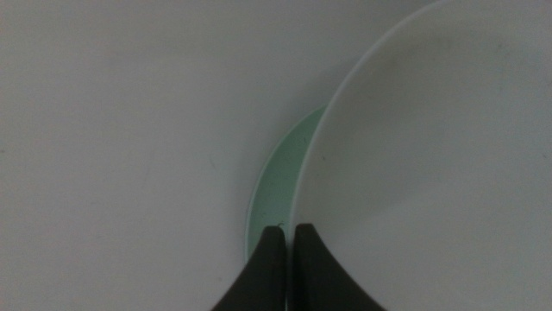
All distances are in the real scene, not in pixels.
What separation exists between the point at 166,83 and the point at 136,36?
3.3 cm

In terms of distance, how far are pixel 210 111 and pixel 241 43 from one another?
49 millimetres

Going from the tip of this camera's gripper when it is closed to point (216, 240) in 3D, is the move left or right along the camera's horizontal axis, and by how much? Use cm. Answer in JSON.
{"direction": "left", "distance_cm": 4.0}

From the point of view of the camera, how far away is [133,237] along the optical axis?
0.213 meters

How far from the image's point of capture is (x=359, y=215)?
14.2cm

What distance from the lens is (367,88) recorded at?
0.457 feet

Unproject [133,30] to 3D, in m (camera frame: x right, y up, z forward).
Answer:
(-0.087, 0.075, 0.231)

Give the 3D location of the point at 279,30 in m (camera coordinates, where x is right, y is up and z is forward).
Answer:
(-0.001, 0.083, 0.255)

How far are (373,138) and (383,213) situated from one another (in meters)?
0.028

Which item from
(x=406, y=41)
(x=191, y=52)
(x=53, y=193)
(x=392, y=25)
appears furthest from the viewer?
(x=392, y=25)

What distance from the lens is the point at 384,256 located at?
0.472ft

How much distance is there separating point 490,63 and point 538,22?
0.92 inches

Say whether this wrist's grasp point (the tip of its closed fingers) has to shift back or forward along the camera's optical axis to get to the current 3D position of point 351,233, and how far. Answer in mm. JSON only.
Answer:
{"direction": "forward", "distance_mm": 23}

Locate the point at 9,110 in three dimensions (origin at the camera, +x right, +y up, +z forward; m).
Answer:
(-0.143, 0.025, 0.207)

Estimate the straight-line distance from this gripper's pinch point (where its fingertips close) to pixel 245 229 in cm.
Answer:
11.0

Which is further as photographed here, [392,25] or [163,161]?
[392,25]

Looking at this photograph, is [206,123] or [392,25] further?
[392,25]

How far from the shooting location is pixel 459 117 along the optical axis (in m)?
0.144

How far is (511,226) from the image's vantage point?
0.149m

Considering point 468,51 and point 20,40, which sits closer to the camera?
point 468,51

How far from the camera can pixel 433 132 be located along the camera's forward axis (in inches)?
5.65

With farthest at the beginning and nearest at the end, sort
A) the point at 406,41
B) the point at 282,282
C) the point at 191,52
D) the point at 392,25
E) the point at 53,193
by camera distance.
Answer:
the point at 392,25 → the point at 191,52 → the point at 53,193 → the point at 406,41 → the point at 282,282

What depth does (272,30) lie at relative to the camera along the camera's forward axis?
254 millimetres

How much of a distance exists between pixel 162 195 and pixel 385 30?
188mm

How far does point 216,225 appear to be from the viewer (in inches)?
8.81

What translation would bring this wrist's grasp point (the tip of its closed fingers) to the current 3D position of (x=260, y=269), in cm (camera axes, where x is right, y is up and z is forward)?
(-0.8, 0.3, -3.0)
